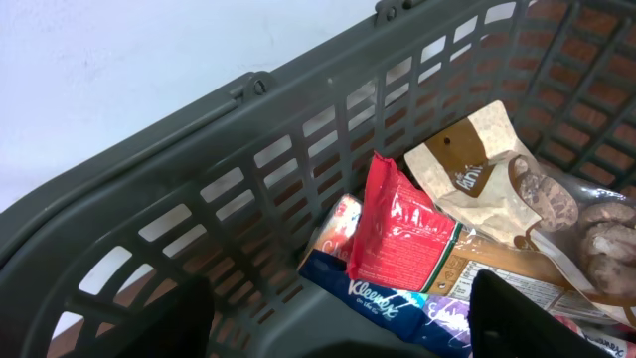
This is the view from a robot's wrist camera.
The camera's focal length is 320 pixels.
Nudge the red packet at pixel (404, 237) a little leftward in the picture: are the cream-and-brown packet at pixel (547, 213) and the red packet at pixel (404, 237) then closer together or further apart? Further apart.
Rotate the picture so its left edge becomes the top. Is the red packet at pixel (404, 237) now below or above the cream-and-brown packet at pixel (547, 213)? Above.
